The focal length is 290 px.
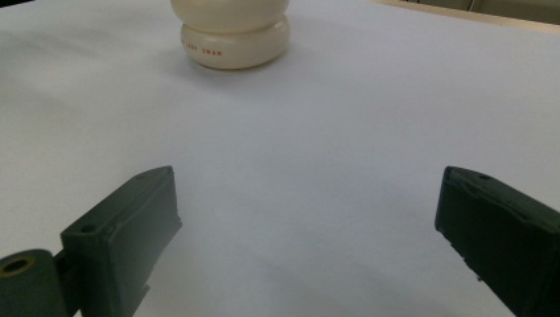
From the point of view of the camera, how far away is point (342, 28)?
0.316m

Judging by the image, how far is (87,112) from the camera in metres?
0.217

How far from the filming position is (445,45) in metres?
0.277

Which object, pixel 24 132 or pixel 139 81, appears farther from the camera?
pixel 139 81

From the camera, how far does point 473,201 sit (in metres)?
0.077

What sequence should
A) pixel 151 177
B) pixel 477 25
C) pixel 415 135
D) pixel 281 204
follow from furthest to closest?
pixel 477 25 → pixel 415 135 → pixel 281 204 → pixel 151 177

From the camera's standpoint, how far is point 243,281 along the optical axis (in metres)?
0.123

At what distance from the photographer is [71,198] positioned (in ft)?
0.518

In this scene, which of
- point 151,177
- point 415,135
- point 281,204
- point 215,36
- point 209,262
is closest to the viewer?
point 151,177

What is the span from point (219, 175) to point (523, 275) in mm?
137

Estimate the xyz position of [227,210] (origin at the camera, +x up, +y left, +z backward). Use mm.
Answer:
(-27, 27, -149)

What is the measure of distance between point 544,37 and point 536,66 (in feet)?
0.239

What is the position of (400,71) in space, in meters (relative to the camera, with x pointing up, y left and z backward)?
(0.073, -0.103, -0.243)

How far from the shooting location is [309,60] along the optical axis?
26.5 centimetres

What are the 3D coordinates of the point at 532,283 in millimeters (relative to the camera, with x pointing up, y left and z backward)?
(-27, -55, -62)

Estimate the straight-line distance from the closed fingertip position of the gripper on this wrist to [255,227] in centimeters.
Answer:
4.5

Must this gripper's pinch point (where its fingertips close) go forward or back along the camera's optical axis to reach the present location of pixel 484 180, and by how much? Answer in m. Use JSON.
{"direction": "back", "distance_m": 0.033}

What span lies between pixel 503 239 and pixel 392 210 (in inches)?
3.04

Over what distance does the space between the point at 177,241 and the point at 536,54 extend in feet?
1.097

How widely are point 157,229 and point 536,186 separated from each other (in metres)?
0.185

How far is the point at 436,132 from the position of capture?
18.6 centimetres

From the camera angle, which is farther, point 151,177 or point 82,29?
point 82,29

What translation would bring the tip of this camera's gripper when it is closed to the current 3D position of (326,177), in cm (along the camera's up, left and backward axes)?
(-0.5, -1.8, -5.0)

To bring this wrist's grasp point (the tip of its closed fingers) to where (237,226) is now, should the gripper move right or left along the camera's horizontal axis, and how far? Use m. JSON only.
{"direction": "left", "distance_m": 0.030}

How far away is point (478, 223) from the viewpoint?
7.6 cm

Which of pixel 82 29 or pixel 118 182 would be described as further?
pixel 82 29

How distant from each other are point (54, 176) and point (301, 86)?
0.178 metres
